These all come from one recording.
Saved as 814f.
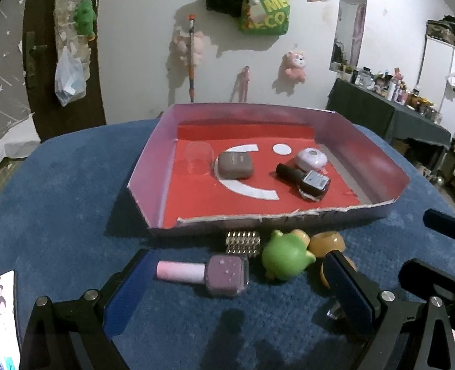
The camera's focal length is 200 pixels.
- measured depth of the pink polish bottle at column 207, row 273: 15 centimeters
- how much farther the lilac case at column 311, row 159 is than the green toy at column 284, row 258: 13 centimeters
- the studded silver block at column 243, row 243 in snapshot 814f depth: 17 centimeters
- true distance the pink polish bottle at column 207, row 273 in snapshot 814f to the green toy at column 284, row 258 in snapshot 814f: 6 centimeters
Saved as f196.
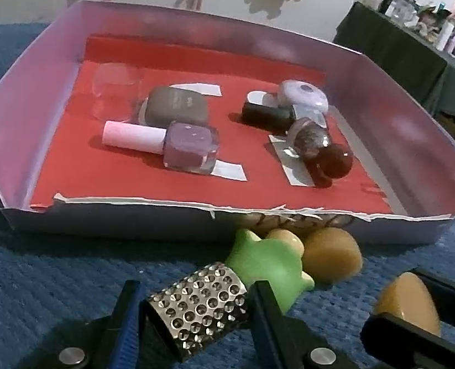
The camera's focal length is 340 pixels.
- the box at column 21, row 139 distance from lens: 17 centimeters
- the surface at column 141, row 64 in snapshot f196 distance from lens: 32 centimeters
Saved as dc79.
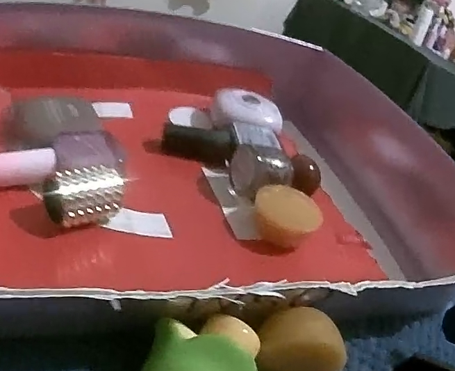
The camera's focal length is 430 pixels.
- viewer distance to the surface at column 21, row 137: 21 centimeters
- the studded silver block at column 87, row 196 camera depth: 18 centimeters
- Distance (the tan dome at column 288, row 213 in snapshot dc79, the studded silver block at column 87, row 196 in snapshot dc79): 10 centimeters
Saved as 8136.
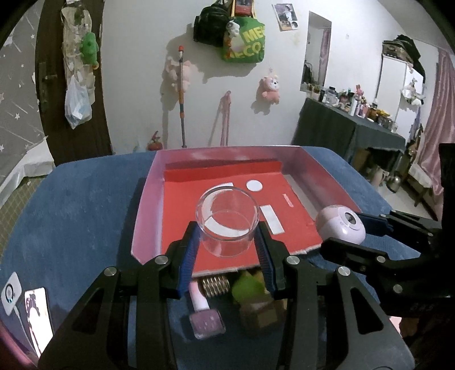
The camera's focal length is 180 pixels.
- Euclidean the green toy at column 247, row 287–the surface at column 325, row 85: 190 centimeters
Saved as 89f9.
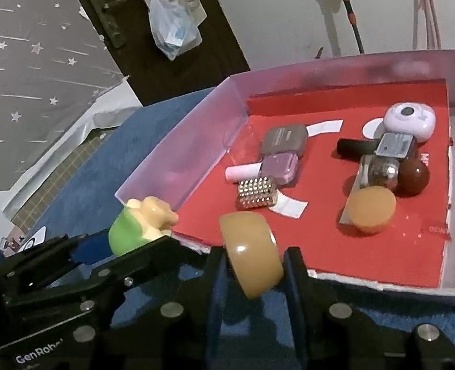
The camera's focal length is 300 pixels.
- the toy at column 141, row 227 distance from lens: 17 centimeters
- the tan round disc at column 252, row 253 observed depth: 11 centimeters
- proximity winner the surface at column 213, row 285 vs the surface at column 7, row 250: the surface at column 213, row 285
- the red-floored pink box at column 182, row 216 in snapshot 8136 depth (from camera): 28 centimeters
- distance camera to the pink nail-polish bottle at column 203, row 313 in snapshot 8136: 15 centimeters
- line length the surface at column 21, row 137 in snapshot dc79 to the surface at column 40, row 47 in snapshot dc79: 10 centimeters
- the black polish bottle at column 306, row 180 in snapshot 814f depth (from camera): 25 centimeters
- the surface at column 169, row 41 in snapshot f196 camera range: 31 centimeters
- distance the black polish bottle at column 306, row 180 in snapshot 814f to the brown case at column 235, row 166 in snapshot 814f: 9 centimeters
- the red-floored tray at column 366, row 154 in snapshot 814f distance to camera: 28 centimeters
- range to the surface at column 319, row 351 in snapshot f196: 8 centimeters
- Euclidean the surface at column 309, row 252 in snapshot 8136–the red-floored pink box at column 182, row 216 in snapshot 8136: 22 centimeters
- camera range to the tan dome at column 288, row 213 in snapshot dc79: 22 centimeters
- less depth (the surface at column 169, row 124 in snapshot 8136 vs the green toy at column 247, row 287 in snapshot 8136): the green toy at column 247, row 287 in snapshot 8136
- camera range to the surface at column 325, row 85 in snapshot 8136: 137 centimeters
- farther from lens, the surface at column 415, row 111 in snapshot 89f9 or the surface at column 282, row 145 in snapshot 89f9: the surface at column 282, row 145 in snapshot 89f9
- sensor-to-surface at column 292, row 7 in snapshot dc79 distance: 165 centimeters
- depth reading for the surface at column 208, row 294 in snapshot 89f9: 9 centimeters
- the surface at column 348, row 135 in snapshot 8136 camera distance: 103 centimeters
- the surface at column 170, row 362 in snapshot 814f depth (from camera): 11 centimeters
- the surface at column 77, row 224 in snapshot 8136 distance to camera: 23 centimeters
